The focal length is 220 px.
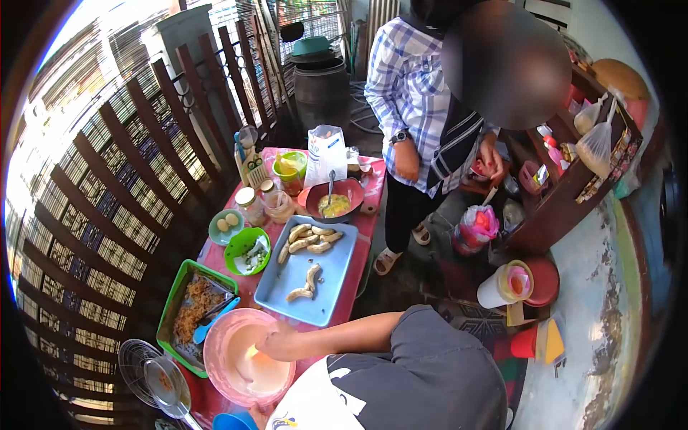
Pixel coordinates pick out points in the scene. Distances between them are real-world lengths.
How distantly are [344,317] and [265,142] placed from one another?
5.110 ft

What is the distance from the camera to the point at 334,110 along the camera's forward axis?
76.35 inches

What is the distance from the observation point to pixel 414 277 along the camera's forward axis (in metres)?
1.302

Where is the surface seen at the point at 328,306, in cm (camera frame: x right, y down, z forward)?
(-3.6, 24.4, 57.0)

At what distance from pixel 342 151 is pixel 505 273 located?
1.080 m

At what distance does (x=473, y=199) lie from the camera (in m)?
1.547

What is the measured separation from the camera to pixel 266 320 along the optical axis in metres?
0.463

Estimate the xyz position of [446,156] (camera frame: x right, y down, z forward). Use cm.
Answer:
(31.9, -18.5, 59.7)

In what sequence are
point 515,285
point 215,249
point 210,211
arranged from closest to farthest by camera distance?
point 215,249 → point 515,285 → point 210,211

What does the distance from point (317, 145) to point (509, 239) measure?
121.5 cm

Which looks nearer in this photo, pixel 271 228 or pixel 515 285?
pixel 271 228

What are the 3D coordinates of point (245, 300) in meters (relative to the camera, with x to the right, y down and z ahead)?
(-0.310, 0.268, 0.627)

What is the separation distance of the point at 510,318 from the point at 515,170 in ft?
3.455

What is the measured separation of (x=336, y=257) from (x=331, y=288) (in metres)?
0.097

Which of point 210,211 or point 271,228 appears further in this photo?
point 210,211

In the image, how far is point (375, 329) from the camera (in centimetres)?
33.9

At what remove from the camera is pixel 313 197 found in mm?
724

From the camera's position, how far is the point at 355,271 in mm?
618

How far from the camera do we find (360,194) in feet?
2.206

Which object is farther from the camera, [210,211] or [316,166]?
[210,211]

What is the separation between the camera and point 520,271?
3.022 ft

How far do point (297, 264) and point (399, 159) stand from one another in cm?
46.1

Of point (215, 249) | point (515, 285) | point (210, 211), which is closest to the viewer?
point (215, 249)
